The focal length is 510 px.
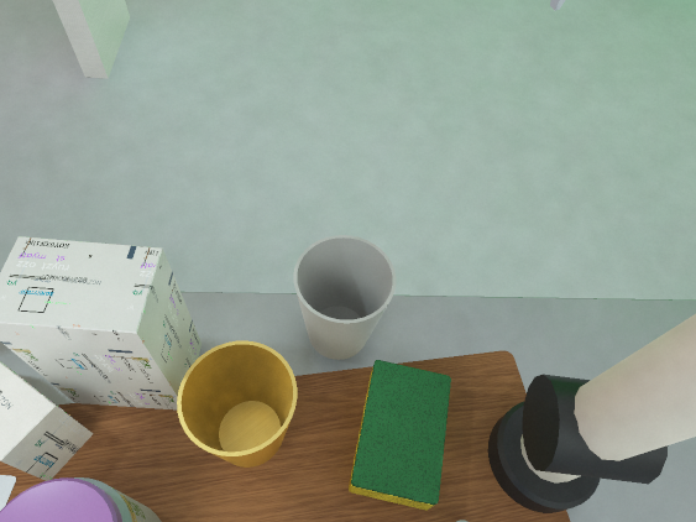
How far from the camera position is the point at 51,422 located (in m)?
0.390

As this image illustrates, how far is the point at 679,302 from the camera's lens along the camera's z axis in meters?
0.574

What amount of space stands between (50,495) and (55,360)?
100 millimetres

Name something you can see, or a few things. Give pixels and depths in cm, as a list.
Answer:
- cup [237,402]: 47.0 cm
- box [95,320]: 33.2 cm

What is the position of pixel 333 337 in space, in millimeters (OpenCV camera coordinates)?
(-13, 66, 445)

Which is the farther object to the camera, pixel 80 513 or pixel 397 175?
pixel 397 175

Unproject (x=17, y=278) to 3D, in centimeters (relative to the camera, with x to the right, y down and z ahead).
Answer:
(-22.0, 1.2, 34.4)

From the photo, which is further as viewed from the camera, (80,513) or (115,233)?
(115,233)

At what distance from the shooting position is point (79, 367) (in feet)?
1.275

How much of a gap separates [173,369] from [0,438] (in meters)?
0.124

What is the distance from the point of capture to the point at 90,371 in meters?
0.394

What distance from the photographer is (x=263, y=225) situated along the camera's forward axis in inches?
55.43

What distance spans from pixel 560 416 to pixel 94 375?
13.69 inches

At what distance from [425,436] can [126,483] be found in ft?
0.841

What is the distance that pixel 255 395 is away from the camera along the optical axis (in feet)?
1.527

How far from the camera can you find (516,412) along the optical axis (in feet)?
1.491

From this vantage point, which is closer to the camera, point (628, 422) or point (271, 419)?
point (628, 422)

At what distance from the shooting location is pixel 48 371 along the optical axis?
0.399m
